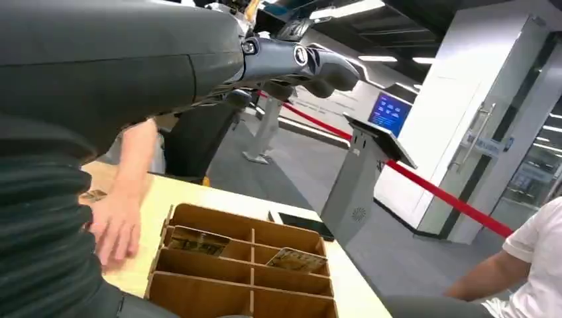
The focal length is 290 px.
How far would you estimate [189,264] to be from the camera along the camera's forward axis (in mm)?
296

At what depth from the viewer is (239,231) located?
353 millimetres

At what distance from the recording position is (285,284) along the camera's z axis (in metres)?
0.331

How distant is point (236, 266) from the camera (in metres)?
0.309
